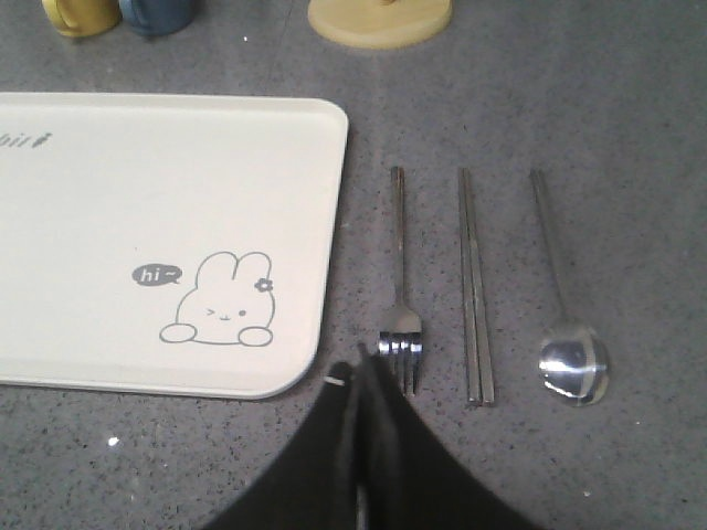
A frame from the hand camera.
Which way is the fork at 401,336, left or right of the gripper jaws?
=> Right.
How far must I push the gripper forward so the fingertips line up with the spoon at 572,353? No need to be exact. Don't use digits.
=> One hundred seventy-three millimetres.
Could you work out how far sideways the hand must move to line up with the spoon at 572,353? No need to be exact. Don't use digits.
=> One hundred twenty-two millimetres right.
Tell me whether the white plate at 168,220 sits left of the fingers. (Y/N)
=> Y.
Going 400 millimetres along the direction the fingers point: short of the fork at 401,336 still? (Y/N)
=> N.
